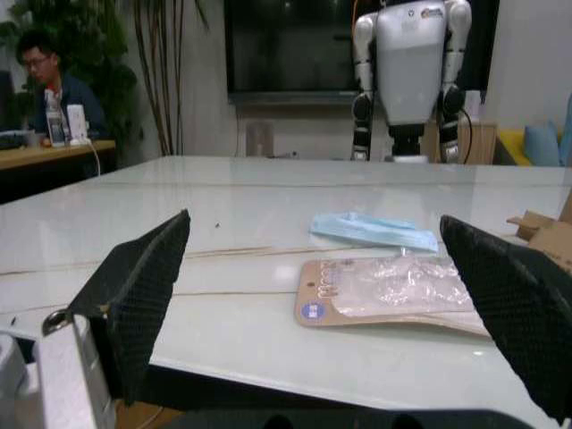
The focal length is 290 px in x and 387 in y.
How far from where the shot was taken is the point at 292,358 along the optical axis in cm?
21.4

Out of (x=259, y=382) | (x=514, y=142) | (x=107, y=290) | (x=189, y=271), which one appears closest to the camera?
(x=107, y=290)

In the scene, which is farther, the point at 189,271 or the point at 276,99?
the point at 276,99

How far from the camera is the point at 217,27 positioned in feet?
8.337

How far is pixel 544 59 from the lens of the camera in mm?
2008

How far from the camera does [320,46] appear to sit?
2.298 m

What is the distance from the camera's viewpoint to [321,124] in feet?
8.339

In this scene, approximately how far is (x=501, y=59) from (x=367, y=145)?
5.667ft

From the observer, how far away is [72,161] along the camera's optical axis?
153.4cm

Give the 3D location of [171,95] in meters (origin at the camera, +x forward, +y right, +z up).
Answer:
(2.720, -1.044, 0.860)

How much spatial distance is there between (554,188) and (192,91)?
8.763 ft

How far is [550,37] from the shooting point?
198.0cm

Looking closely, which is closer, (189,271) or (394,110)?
(189,271)

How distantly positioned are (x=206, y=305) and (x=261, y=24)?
241.6cm

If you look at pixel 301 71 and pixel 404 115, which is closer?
pixel 404 115

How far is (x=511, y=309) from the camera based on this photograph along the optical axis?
0.083m

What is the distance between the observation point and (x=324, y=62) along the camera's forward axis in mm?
2319

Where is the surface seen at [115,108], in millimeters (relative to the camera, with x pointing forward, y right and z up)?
(2682, -1545, 757)

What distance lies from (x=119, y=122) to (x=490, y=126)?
123.23 inches

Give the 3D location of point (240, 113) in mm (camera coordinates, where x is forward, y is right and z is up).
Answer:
(2655, -379, 715)

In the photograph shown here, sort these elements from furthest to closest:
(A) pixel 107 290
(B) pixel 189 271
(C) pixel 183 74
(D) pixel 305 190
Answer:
1. (C) pixel 183 74
2. (D) pixel 305 190
3. (B) pixel 189 271
4. (A) pixel 107 290

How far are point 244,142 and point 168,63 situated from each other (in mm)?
876

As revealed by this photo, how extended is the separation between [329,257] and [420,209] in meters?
0.237
